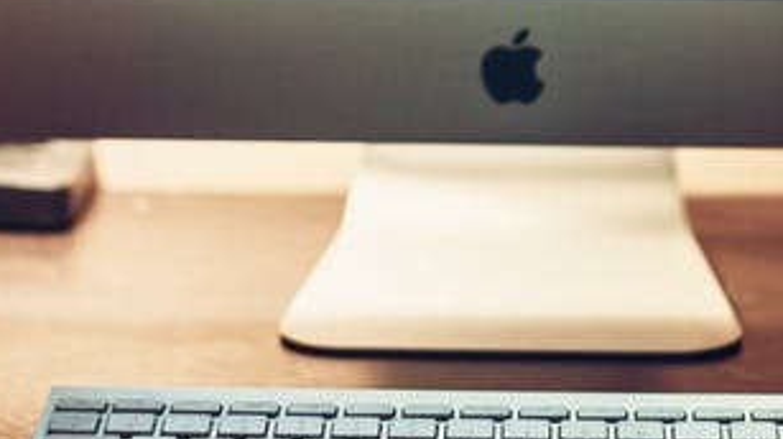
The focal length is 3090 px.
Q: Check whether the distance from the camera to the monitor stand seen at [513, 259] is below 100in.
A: Yes.
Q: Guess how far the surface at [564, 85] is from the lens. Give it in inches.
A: 45.3in.
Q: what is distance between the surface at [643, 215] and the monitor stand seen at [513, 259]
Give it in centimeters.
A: 6.7cm.
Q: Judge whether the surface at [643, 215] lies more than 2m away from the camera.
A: No.
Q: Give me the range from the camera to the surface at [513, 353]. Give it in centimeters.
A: 112.8cm.
